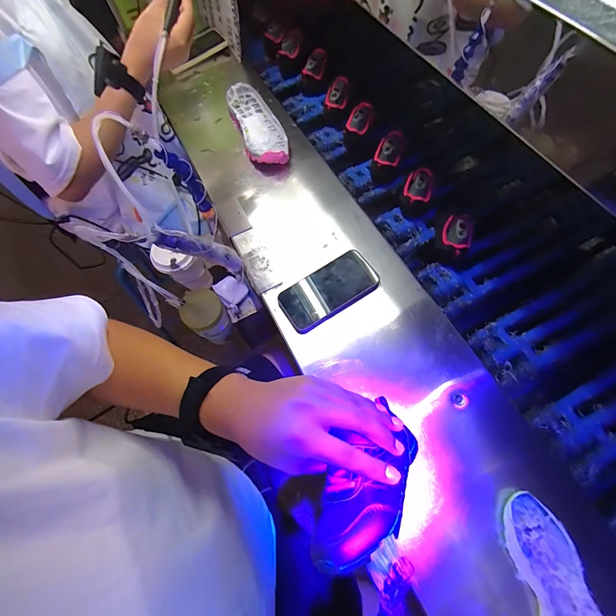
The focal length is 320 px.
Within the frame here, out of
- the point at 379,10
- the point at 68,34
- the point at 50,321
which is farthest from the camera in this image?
the point at 379,10

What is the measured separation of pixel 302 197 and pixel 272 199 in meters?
0.062

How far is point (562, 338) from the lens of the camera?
20.59 inches

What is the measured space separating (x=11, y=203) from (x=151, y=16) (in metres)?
0.732

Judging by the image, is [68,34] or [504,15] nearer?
[68,34]

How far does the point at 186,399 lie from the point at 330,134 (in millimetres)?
674

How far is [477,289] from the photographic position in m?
0.567

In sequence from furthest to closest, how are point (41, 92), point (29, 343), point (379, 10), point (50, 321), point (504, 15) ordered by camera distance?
point (379, 10) > point (504, 15) > point (41, 92) > point (50, 321) > point (29, 343)

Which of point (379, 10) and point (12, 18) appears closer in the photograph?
point (12, 18)

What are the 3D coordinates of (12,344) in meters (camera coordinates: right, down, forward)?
(-0.219, 0.027, 0.236)

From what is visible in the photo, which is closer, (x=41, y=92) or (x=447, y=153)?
(x=41, y=92)

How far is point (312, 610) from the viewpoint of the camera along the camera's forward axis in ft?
1.483

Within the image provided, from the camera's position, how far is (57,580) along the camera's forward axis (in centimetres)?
20.0

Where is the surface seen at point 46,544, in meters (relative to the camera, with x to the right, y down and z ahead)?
(-0.168, 0.152, 0.204)

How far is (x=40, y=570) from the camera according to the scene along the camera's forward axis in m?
0.195

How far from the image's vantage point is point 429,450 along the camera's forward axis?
508mm

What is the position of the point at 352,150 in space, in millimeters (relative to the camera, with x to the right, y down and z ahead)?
(100, -355, 718)

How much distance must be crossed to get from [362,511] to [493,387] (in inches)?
13.63

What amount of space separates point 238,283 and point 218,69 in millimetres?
670

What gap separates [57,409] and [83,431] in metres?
0.044

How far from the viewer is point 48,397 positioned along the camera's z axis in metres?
0.279

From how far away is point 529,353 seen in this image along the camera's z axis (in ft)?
1.681

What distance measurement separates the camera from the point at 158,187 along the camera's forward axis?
2.492 feet
